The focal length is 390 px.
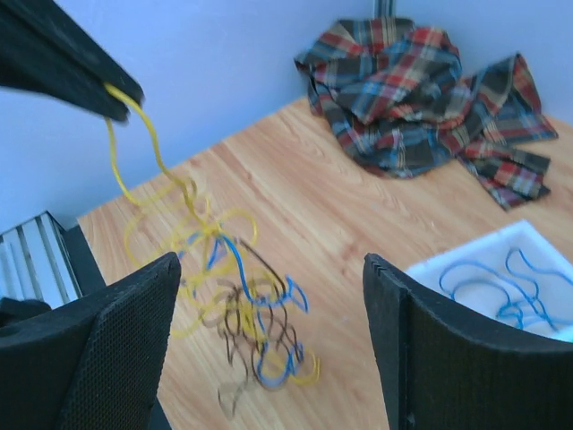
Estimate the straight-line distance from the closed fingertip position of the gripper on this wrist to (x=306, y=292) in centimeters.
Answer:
33.5

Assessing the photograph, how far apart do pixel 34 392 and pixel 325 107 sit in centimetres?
64.6

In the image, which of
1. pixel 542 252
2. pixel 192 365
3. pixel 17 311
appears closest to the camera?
pixel 17 311

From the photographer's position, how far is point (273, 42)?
2.233ft

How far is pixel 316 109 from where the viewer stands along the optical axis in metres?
0.689

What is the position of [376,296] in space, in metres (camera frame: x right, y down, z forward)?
(0.030, 0.027, 0.129)

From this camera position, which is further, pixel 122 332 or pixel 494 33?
pixel 494 33

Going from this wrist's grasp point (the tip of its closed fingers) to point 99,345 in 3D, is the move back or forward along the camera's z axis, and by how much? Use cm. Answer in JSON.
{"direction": "back", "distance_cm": 6.4}

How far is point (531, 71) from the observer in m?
0.606

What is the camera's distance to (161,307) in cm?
12.7

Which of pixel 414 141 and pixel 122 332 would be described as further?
pixel 414 141

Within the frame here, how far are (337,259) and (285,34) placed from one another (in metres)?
0.429

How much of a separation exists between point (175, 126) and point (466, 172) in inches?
18.81

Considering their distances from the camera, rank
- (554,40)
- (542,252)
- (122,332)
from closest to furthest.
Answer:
(122,332) < (542,252) < (554,40)

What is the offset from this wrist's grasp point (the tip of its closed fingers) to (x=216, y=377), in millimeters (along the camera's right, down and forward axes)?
(-72, 160, 273)

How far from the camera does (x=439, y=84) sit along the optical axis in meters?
0.635

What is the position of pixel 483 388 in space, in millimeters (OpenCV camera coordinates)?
(31, 27, 60)

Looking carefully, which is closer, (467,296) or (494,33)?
(467,296)

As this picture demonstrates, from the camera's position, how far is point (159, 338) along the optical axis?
12.6cm

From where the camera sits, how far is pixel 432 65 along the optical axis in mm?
637

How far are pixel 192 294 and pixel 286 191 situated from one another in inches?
8.06

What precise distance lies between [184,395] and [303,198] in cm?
30.2

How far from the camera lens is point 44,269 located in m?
0.546

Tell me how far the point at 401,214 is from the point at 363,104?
0.204 m

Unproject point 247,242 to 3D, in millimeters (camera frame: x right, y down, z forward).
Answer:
(-54, 38, 534)

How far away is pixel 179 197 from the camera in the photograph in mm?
607

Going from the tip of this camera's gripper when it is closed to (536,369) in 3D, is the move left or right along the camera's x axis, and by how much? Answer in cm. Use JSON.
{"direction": "right", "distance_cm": 3.7}
